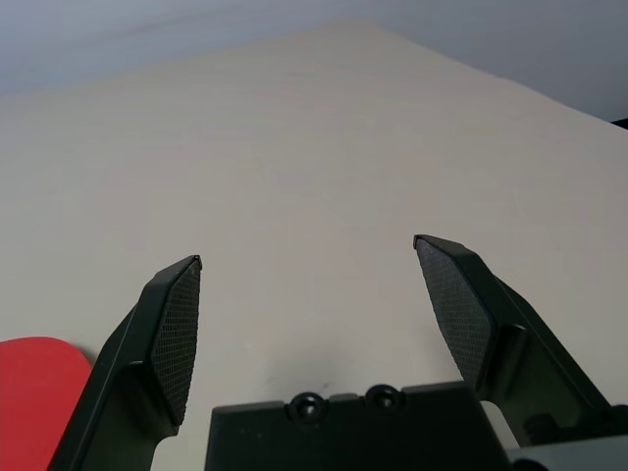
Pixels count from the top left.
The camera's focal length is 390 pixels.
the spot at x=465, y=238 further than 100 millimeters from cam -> yes
